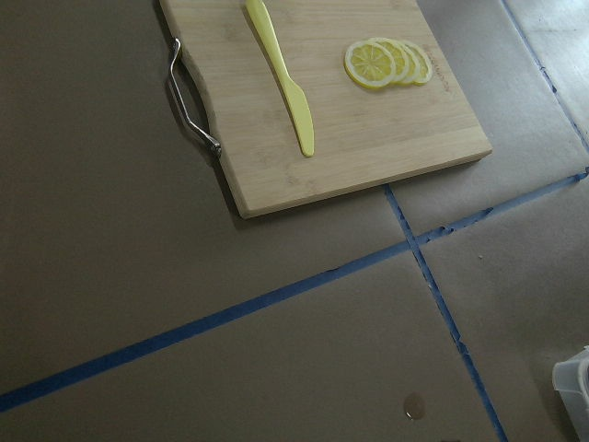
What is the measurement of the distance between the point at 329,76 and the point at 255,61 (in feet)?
0.261

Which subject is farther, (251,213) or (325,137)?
(325,137)

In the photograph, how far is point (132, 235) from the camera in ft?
1.050

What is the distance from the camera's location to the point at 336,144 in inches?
16.24

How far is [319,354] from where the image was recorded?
0.349 metres

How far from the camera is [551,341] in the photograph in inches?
18.27

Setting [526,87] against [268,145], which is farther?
[526,87]

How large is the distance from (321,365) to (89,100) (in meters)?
0.283

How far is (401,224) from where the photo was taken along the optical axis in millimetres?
434

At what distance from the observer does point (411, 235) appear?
0.433 m

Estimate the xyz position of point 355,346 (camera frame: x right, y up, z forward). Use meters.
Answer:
(0.052, -0.105, 0.365)

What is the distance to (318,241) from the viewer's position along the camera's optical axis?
385 millimetres

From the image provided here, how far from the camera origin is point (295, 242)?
37.5 centimetres

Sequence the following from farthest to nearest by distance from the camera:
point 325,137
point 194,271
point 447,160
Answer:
point 447,160
point 325,137
point 194,271

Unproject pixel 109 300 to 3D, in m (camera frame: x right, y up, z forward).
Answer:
(-0.129, -0.054, 0.298)

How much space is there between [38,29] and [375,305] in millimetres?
366

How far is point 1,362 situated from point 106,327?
62mm

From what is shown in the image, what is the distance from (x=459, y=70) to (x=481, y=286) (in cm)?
29.7

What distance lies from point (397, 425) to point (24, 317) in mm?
291

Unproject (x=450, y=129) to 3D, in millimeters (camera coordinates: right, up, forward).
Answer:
(179, 108, 492)

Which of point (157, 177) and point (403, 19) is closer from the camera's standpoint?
point (157, 177)

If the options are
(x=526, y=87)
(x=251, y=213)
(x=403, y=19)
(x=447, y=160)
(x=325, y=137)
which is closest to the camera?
(x=251, y=213)

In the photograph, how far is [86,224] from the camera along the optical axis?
1.015ft
